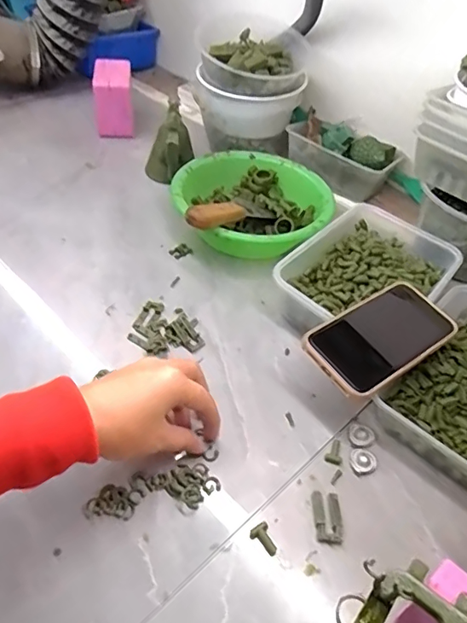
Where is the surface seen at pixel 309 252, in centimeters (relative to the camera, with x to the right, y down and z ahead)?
(8.9, -6.9, 58.1)

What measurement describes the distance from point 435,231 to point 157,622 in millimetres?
523

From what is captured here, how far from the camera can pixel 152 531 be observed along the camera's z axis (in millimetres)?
387

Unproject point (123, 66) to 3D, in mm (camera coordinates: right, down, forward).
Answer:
(-178, -398, 809)

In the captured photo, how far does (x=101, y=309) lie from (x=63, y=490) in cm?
21.2

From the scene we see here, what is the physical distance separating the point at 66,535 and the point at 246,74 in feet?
1.980

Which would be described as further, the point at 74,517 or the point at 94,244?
the point at 94,244

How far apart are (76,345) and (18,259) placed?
6.18 inches

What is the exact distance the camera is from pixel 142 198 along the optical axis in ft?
2.359

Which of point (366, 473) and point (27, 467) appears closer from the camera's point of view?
point (27, 467)

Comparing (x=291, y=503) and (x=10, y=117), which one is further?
(x=10, y=117)

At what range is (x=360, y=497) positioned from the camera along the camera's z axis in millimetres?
421

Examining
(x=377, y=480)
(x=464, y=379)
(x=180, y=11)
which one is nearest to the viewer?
(x=377, y=480)

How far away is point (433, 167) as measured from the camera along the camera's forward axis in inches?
23.47

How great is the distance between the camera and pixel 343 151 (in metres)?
0.728

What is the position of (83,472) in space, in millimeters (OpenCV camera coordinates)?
(-122, 131, 406)

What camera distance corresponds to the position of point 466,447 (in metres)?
0.444

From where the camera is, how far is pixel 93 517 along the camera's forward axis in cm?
38.9

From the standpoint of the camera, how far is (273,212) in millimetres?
662

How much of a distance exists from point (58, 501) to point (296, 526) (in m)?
0.188

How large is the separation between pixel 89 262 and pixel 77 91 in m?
0.506

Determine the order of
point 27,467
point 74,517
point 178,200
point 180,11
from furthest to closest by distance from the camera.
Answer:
1. point 180,11
2. point 178,200
3. point 74,517
4. point 27,467

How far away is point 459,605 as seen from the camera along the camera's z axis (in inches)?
11.69
